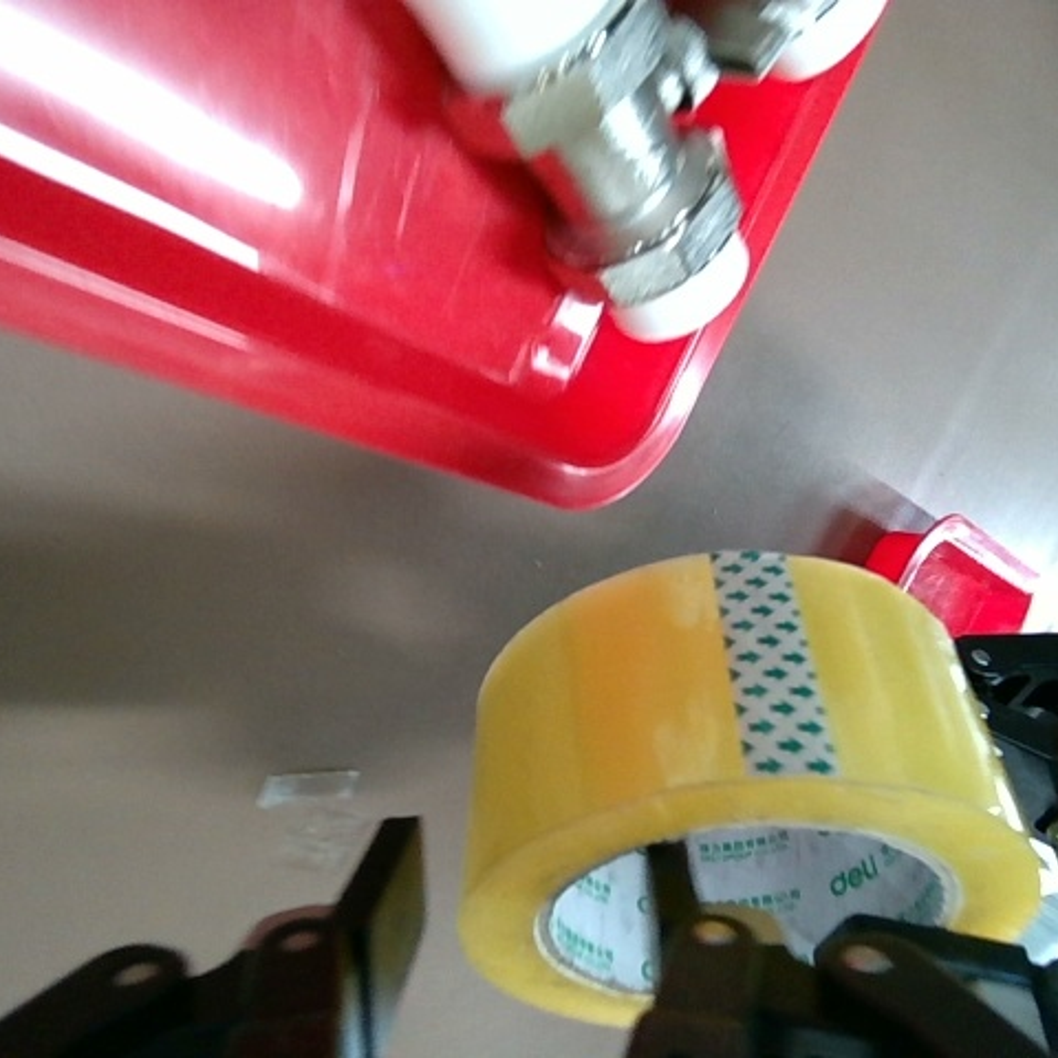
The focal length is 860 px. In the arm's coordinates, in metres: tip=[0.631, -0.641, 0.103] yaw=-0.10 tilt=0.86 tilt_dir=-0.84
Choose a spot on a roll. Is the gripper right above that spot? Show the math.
Roll: pixel (737, 772)
Where the gripper would land: (292, 601)
Error right in the image ≈ 0.017 m
Error up in the image ≈ 0.041 m (measured in the arm's xy plane; from this camera angle, the point appears below the landing spot)
Image right, in the arm's axes = (cos(yaw), sin(yaw)) = (cos(-0.10), sin(-0.10)) = (0.995, -0.100)
Image up, in the arm's axes = (-sin(yaw), cos(yaw)) = (0.100, 0.995)
Move = error right × image right + error up × image up = 0.017 × (0.995, -0.100) + 0.041 × (0.100, 0.995) = (0.021, 0.039) m
Goal = tip + move = (0.631, -0.641) + (0.021, 0.039) = (0.652, -0.602) m
Length of the move = √(0.021² + 0.039²) = 0.044 m
Lined up (within 0.02 m)? 0.044 ≥ 0.02, so no
